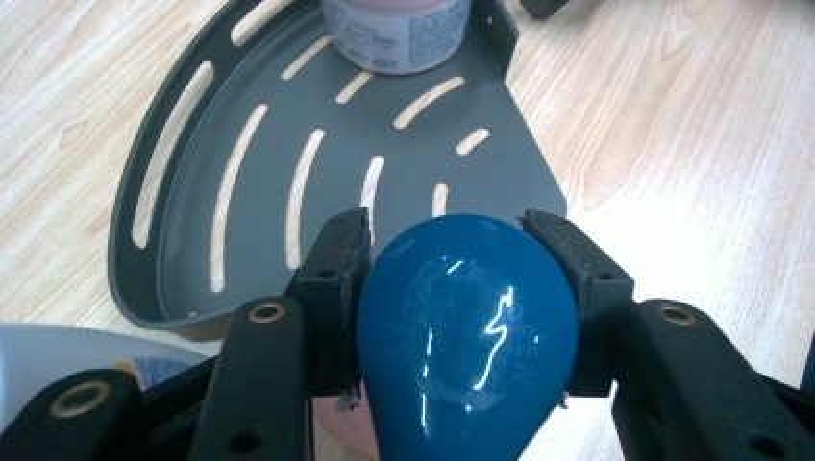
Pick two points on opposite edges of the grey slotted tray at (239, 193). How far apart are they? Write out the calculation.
Physical size ≈ 22.3 cm
Edges: (118, 193), (506, 74)
Apparent size = √((506 − 118)² + (193 − 74)²) = 406 px
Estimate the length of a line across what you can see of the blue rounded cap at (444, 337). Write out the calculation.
Physical size ≈ 4.1 cm
Edges: (356, 337), (577, 337)
Apparent size = 577 − 356 = 221 px
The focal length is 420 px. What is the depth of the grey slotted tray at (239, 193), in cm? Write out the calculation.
Distance from the camera = focal length × physical size / apparent size = 420 × 22.3 / 406 = 23.1 cm
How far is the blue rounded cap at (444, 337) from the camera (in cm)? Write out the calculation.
Distance from the camera = focal length × physical size / apparent size = 420 × 4.1 / 221 = 7.8 cm
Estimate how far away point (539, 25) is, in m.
0.282
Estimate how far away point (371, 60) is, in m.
0.252
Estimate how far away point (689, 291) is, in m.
0.218
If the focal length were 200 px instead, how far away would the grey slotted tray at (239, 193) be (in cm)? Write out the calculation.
Distance from the camera = focal length × physical size / apparent size = 200 × 22.3 / 406 = 11.0 cm
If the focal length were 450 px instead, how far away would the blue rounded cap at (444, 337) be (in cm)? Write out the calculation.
Distance from the camera = focal length × physical size / apparent size = 450 × 4.1 / 221 = 8.3 cm
